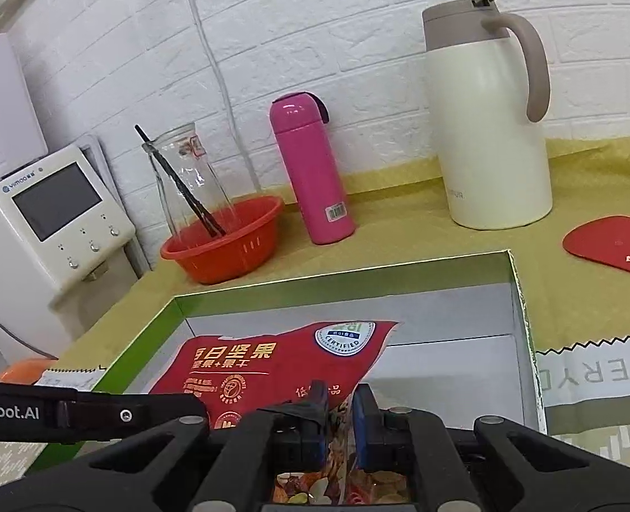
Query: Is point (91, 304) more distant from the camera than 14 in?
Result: yep
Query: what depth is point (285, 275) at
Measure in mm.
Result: Around 503 mm.
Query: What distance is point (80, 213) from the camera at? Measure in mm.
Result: Roughly 664 mm.
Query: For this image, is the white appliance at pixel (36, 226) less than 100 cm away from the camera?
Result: yep
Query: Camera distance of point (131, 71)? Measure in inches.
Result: Depth: 24.9 in.
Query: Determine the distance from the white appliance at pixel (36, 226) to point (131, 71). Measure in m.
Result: Straight line: 0.309 m.
